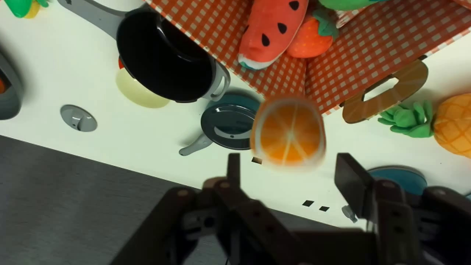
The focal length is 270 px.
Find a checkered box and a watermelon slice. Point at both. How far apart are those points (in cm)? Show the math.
Checkered box: pixel (371, 66), depth ≈ 26.7 cm
Watermelon slice: pixel (270, 33), depth ≈ 25.8 cm
Difference across the image ≈ 10.5 cm
Depth difference = 26.7 - 25.8 = 0.9 cm
Straight-line distance = √(difference across the image² + depth difference²) = √(10.5² + 0.9²) = 10.5 cm
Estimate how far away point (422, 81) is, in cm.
21.5
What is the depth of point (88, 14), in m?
0.287
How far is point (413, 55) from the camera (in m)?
0.236
